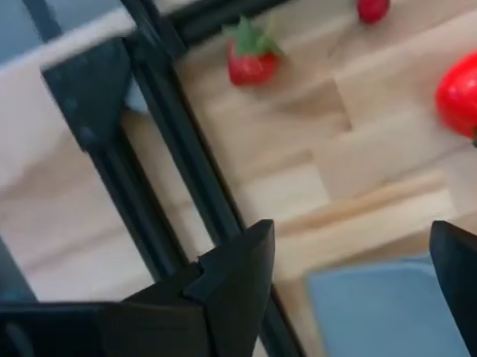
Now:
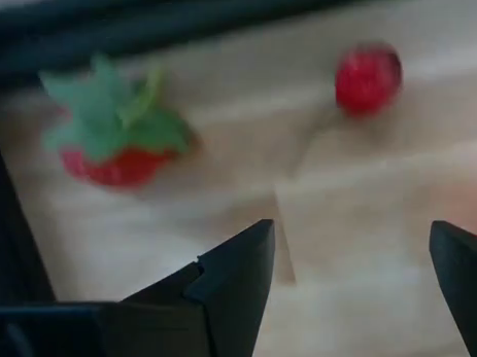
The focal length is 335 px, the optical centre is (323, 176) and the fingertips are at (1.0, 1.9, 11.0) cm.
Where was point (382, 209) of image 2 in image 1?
[392, 76]
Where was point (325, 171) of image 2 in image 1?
[358, 60]
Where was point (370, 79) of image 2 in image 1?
[374, 1]
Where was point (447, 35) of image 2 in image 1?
out of view
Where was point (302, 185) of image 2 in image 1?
[347, 71]
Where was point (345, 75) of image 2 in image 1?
[361, 1]
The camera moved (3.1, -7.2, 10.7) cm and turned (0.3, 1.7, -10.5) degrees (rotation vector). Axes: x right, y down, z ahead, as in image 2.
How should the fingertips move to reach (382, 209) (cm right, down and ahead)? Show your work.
Same point in image 1: (392, 76)
Lens distortion: small
Corrected for the turn = (392, 76) rotated by (-0.3, -1.7, 10.5) degrees = (398, 92)
Disparity in y = 92 - 209 = -117 px
Pixels from centre = 92 - 176 = -84 px
Depth = (focal length × move down - pixels from centre × move ahead) / disparity = (335 × (-7.2) - (-84) × 10.7) / (-117) = (-2412 - (-898.8)) / (-117) = -1513.2 / (-117) = 12.9 cm
Right of the camera = (x - centre x) × depth / focal length = (382 - 323) × 12.9 / 335 = 2.3 cm
Down from the camera = (y - centre y) × depth / focal length = (209 - 176) × 12.9 / 335 = 1.3 cm
From the fingertips = (right, down, depth) - fingertips = (2.3, 1.3, 12.9) - (1.0, 1.9, 11.0) = (1.3, -0.6, 1.9) cm
Between the fingers? no
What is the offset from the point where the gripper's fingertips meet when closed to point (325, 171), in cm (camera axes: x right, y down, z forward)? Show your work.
Same point in image 1: (358, 60)
Lens distortion: small
Corrected for the turn = (358, 60) rotated by (-0.3, -1.7, 10.5) degrees = (368, 70)
Disparity in y = 70 - 171 = -101 px
Pixels from centre = 70 - 176 = -106 px
Depth = (focal length × move down - pixels from centre × move ahead) / disparity = (335 × (-7.2) - (-106) × 10.7) / (-101) = (-2412 - (-1134.2)) / (-101) = -1277.8 / (-101) = 12.7 cm
Right of the camera = (x - centre x) × depth / focal length = (325 - 323) × 12.7 / 335 = 0.1 cm
Down from the camera = (y - centre y) × depth / focal length = (171 - 176) × 12.7 / 335 = -0.2 cm
From the fingertips = (right, down, depth) - fingertips = (0.1, -0.2, 12.7) - (1.0, 1.9, 11.0) = (-0.9, -2.1, 1.7) cm
Between the fingers? no
